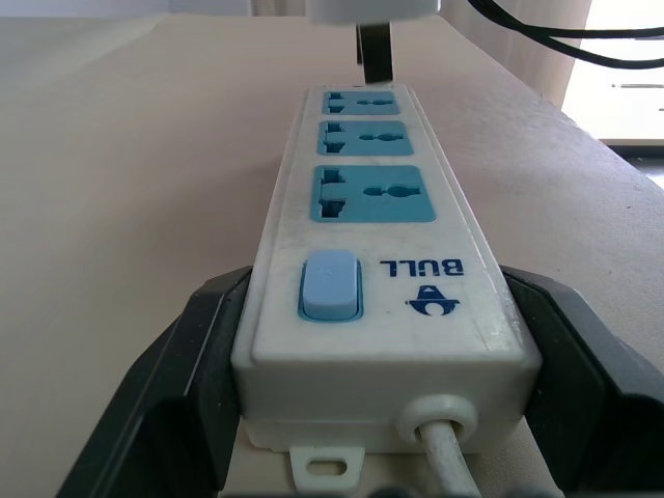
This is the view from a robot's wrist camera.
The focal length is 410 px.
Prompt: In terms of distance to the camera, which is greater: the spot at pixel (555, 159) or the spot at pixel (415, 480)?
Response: The spot at pixel (555, 159).

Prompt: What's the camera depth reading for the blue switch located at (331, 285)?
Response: 8.1cm.

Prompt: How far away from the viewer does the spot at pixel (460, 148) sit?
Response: 22.9cm.

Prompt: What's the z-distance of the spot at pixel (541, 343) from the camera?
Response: 7.3cm.

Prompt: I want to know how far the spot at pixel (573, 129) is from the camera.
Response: 25.2cm.

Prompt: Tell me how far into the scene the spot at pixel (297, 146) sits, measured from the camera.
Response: 14.8cm.

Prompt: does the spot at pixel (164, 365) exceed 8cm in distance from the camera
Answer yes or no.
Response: No.

